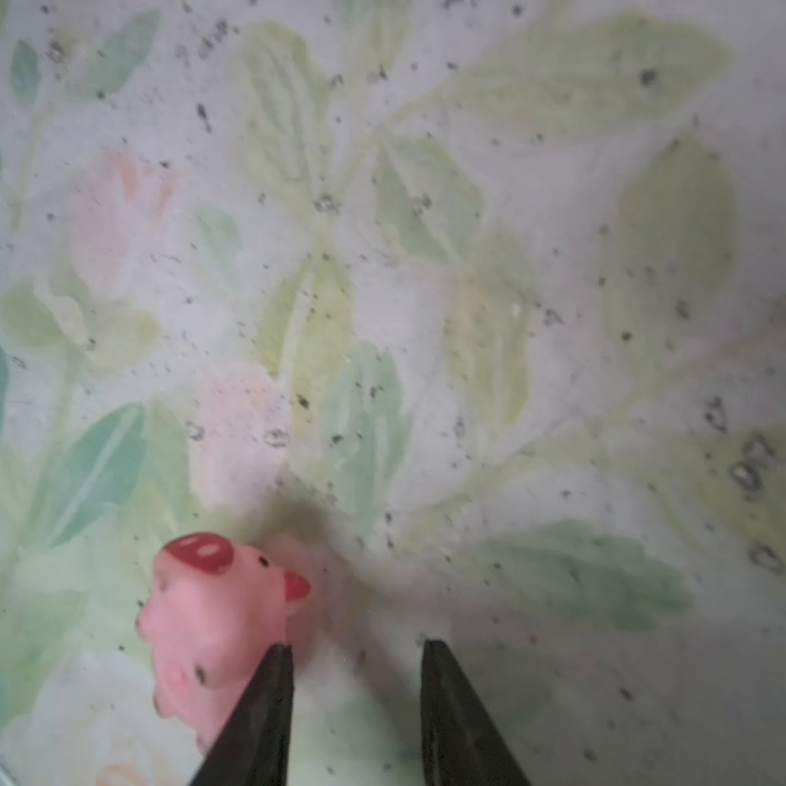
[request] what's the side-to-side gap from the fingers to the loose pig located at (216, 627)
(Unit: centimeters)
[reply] left by 2.7 centimeters
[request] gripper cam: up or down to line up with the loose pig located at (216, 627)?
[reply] up
